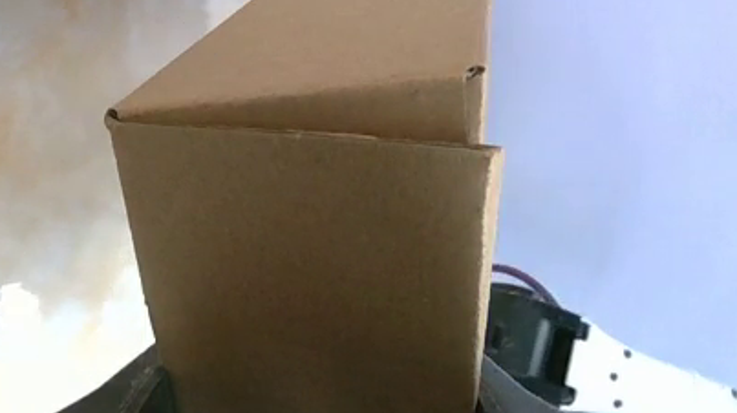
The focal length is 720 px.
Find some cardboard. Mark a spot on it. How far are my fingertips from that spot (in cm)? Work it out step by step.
Where the fingertips would meet: at (315, 350), depth ≈ 14.9 cm
Cardboard: at (308, 174), depth ≈ 9.2 cm
Forward = object depth - fingertip depth = 9.2 - 14.9 = -5.7 cm
Right of the fingertips ≈ -0.1 cm
Down from the fingertips ≈ -3.0 cm
Total distance = √(forward² + right² + down²) = √((-5.7)² + (-0.1)² + (-3.0)²) = 6.4 cm
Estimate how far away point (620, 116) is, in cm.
69.6
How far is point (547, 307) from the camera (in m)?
0.48
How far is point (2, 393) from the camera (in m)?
0.21
